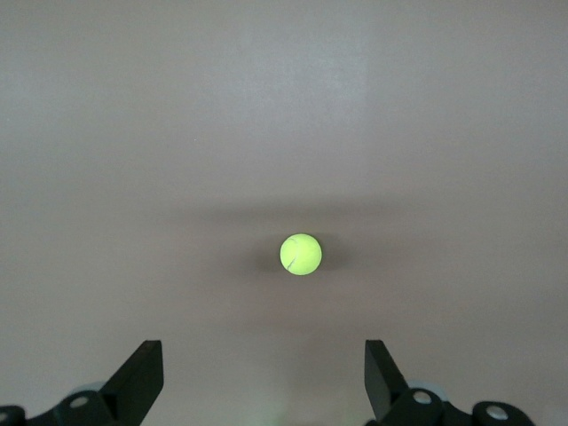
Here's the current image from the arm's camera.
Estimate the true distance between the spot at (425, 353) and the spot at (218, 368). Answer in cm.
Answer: 38.1
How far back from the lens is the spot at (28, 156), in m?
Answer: 0.568
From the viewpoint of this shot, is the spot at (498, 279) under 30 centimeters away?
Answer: no
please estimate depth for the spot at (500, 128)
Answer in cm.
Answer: 52.7
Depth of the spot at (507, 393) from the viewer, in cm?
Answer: 62.7
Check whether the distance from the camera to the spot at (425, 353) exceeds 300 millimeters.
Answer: yes
